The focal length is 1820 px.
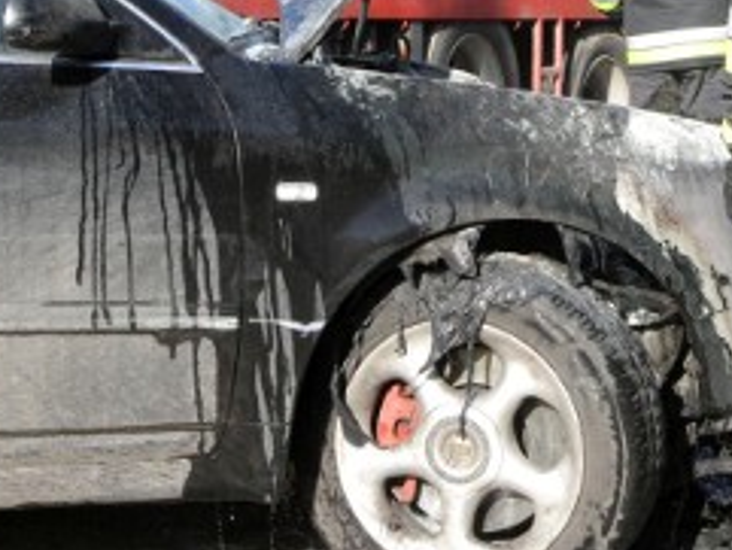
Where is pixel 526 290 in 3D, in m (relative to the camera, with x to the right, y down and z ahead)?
(0.33, 0.03, 3.68)

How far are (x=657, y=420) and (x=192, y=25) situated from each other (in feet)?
4.07

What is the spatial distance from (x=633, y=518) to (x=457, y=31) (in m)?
7.31

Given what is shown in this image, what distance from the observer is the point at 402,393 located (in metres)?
3.81

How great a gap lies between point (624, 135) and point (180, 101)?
93cm

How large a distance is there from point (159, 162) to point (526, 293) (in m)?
0.77

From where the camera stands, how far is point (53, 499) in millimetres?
3662

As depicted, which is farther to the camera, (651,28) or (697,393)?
(651,28)

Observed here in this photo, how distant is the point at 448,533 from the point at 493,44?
7.49m

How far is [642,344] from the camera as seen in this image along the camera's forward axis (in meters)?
3.87

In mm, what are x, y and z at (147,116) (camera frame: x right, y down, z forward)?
(-425, -310, 3597)

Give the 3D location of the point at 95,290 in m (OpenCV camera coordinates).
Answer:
(-0.52, 0.03, 3.58)

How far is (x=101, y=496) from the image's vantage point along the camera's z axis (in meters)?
3.67

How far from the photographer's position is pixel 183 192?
3.60 metres

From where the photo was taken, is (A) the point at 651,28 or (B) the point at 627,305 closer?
(B) the point at 627,305

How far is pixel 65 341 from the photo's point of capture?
3.59m

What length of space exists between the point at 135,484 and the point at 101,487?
0.06 meters

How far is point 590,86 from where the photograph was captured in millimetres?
11985

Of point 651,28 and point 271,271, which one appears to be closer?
point 271,271

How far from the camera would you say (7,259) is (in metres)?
3.53

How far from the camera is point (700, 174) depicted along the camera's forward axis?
3844 millimetres
